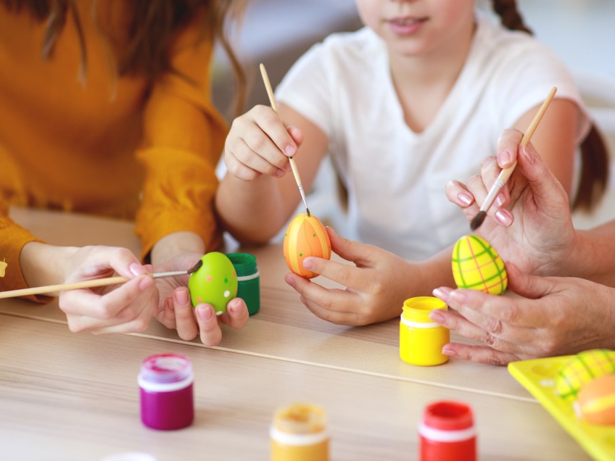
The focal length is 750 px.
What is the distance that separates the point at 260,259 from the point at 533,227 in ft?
1.63

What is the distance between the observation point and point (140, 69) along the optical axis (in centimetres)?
155

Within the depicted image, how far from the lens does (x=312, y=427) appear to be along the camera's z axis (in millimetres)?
672

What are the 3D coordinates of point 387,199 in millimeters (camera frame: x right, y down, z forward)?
(179, -69, 1668)

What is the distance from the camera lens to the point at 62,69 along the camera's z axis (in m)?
1.54

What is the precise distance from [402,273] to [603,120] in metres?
1.20

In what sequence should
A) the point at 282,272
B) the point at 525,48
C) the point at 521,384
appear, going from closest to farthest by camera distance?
the point at 521,384 < the point at 282,272 < the point at 525,48

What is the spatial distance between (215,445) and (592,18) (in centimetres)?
672

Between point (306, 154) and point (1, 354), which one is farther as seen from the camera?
point (306, 154)

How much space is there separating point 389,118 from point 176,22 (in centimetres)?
49

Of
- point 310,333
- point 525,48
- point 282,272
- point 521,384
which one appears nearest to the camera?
point 521,384

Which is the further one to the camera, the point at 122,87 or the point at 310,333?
the point at 122,87

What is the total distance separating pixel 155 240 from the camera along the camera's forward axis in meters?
1.27

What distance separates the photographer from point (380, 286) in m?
1.01

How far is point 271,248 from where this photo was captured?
1.38 m

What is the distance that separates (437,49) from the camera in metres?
1.55

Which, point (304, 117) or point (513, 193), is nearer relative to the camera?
point (513, 193)

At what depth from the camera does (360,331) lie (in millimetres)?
1016

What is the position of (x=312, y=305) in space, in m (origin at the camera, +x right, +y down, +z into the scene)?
(0.01, 0.10, 1.01)

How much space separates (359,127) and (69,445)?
1.06m

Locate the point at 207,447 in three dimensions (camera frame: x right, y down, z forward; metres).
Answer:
(-0.10, 0.21, 0.74)

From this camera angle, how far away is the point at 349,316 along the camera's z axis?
100 cm

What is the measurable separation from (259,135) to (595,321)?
0.52 meters
